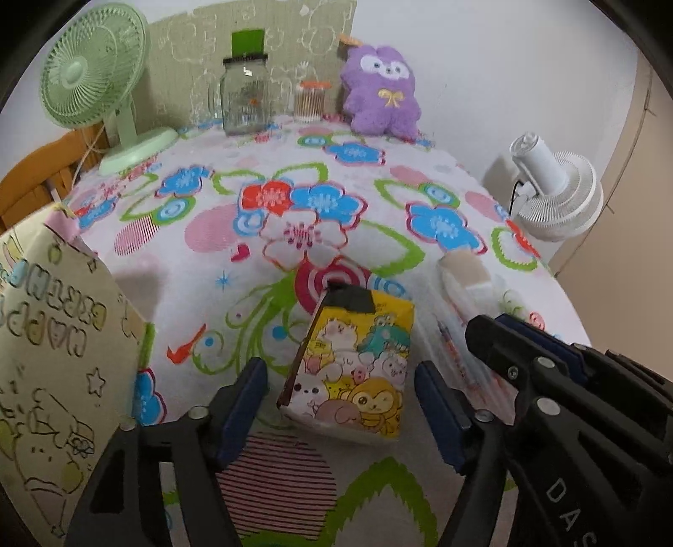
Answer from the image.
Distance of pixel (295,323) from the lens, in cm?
Somewhere near 14.5 cm.
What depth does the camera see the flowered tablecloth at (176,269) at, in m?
Around 0.161 m.
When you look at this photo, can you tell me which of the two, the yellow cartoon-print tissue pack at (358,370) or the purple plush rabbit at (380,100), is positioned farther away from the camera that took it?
The purple plush rabbit is more distant.
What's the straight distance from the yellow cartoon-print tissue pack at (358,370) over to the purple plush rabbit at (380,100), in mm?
I'd say 413 mm.
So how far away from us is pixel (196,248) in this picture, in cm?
Its depth is about 17.5 cm.
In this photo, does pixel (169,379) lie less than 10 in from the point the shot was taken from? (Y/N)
Y
